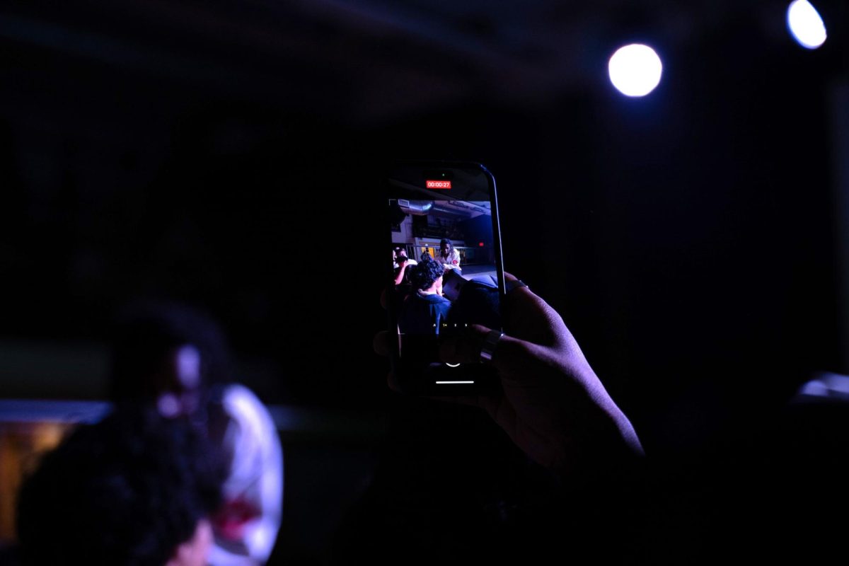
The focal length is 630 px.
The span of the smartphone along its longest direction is 146 millimetres.
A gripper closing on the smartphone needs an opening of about 73 millimetres.
